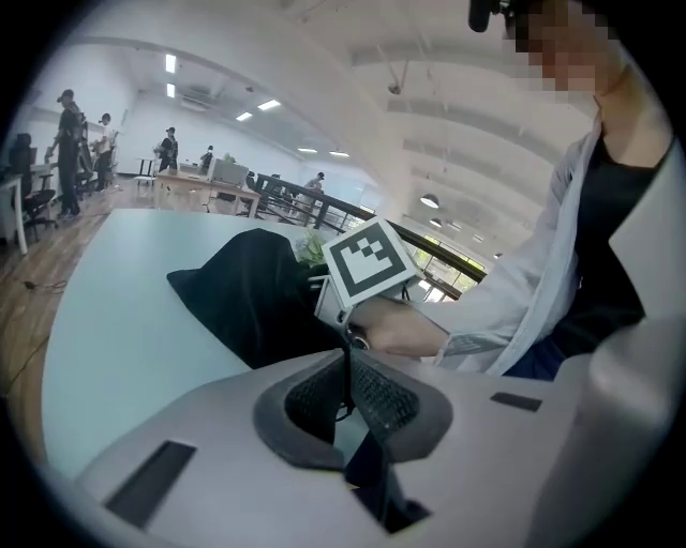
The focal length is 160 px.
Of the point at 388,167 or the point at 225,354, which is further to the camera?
the point at 388,167

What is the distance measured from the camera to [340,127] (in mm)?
2410

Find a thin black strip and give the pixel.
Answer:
(370, 466)

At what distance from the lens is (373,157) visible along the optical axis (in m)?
3.54

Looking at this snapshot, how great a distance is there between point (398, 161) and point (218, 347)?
19.333ft

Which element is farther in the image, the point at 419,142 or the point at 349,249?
the point at 419,142

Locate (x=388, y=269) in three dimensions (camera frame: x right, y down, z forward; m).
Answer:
(0.040, -0.004, 0.142)

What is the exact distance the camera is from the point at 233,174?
4.842 ft

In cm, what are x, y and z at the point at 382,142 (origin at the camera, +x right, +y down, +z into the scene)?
(97.1, -334.5, 342.7)

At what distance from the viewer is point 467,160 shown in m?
3.06

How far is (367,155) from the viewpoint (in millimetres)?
3332

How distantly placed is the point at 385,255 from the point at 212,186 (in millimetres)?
2009

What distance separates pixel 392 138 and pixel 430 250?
452.2 centimetres

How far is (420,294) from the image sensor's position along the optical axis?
754 millimetres

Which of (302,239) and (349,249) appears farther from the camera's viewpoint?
(302,239)

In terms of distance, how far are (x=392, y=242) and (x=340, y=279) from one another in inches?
2.38

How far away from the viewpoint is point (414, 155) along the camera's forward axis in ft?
13.62

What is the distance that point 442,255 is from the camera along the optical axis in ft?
2.98
